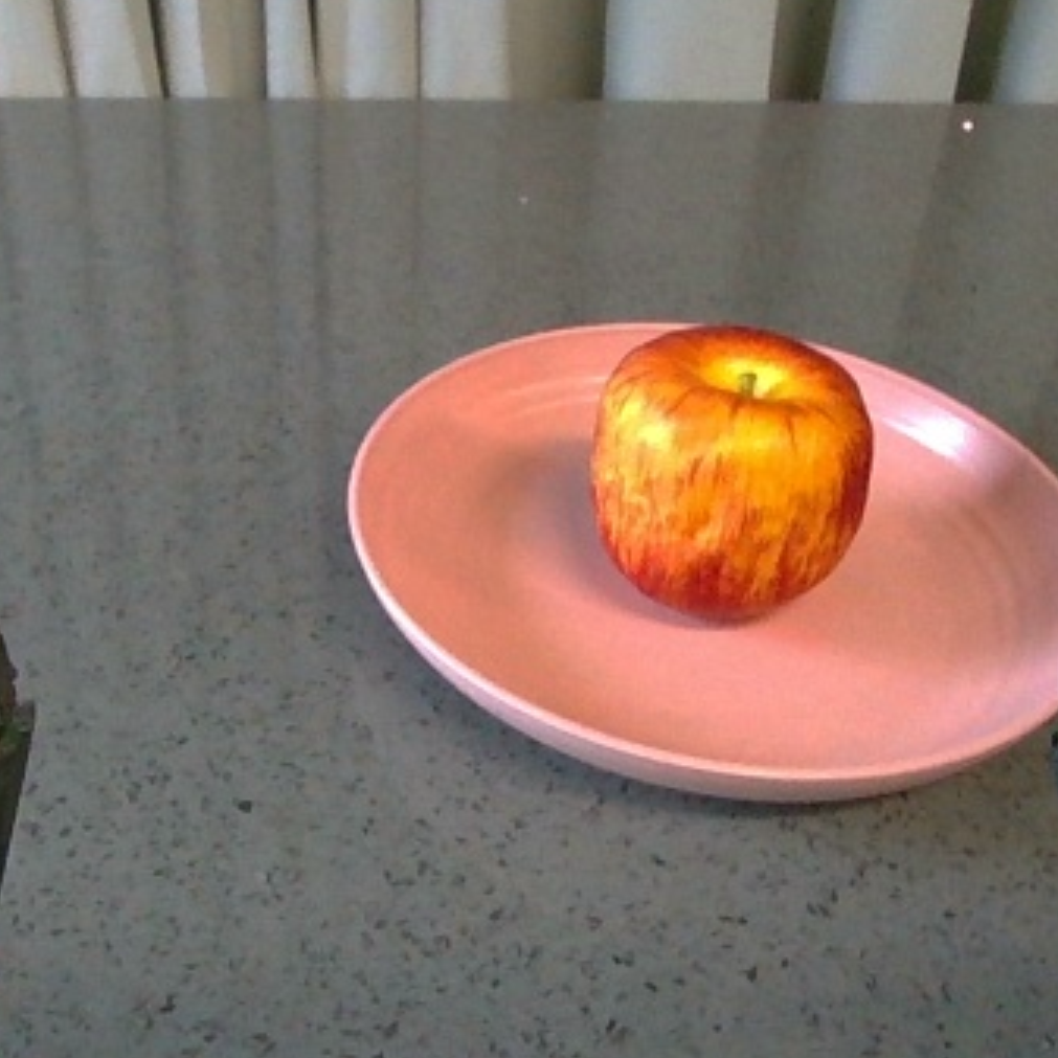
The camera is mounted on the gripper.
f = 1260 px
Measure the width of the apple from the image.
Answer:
66 mm.
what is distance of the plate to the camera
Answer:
310 mm.
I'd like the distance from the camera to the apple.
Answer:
291 mm.
